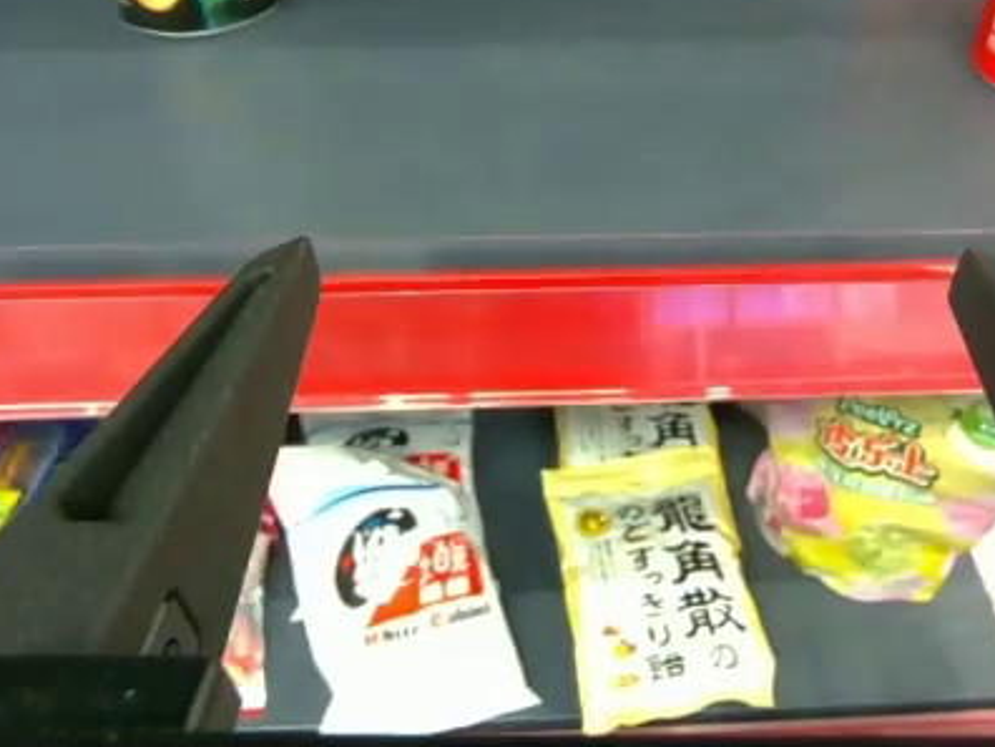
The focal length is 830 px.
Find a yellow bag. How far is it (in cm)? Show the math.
Pixel: (672, 650)
Edges: (565, 603), (738, 574)
Span in pixels = sqrt((738 - 565)**2 + (603 - 574)**2) = 175 px
True span ~ 12.0 cm
Depth = focal length * true span / span in pixels = 830 * 12.0 / 175 = 56.9 cm
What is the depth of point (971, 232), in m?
0.235
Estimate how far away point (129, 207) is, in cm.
23.9
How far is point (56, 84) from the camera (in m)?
0.291
